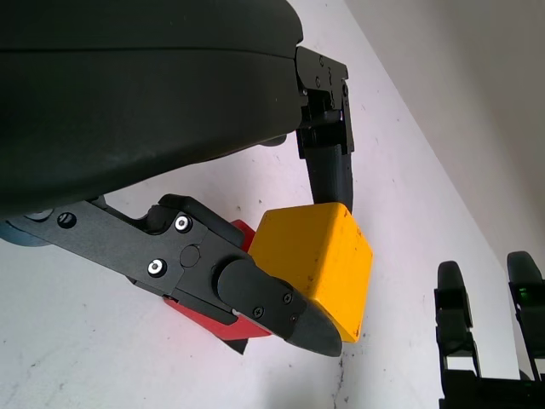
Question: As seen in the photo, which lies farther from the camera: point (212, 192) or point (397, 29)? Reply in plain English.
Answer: Point (397, 29).

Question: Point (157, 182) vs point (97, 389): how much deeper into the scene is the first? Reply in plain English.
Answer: About 4.6cm further away.

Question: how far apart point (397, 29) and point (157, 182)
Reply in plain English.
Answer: It's about 41.9cm.

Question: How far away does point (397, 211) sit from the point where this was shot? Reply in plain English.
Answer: It's roughly 41.8cm from the lens.

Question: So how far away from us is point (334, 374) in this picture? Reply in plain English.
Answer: Point (334, 374) sits about 27.4cm away.

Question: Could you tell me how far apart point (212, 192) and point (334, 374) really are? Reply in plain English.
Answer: roughly 18.1cm

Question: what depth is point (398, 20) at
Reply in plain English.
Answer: Somewhere near 44.8cm.

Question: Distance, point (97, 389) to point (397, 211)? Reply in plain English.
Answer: I get 36.3cm.

